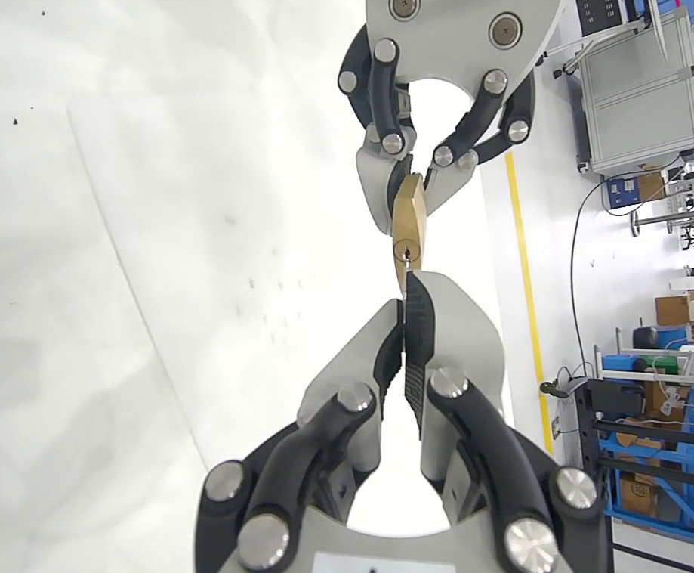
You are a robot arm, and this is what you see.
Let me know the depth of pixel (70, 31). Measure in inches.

9.2 inches

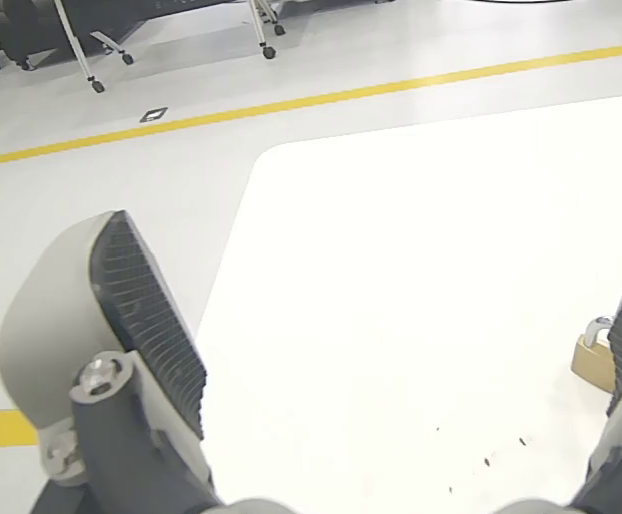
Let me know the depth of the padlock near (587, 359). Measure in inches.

10.0 inches

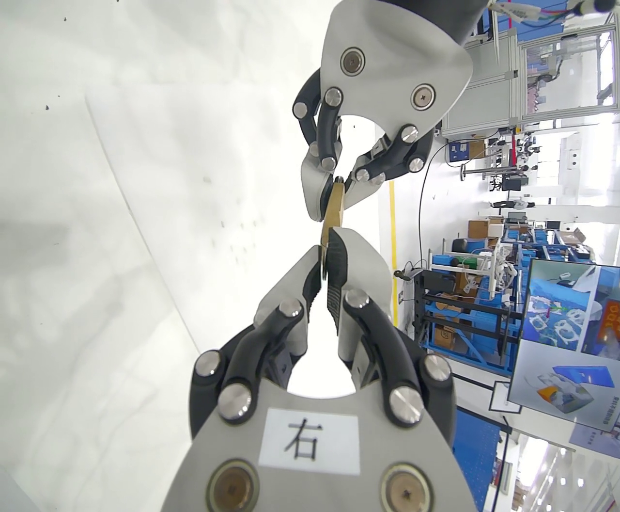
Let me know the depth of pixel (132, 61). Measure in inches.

7.4 inches

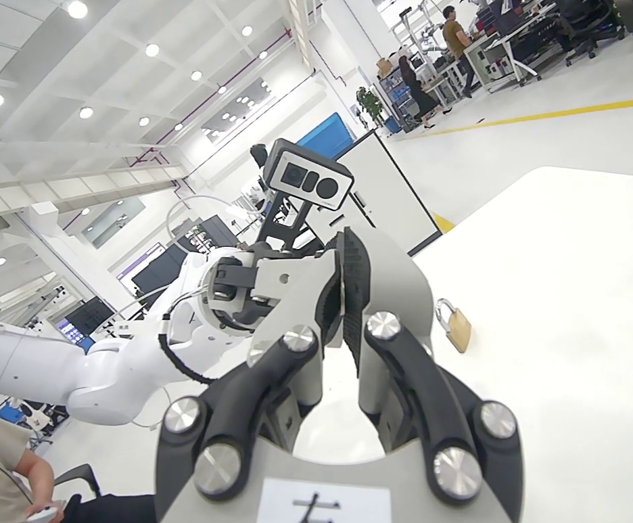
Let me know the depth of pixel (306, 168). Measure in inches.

10.0 inches

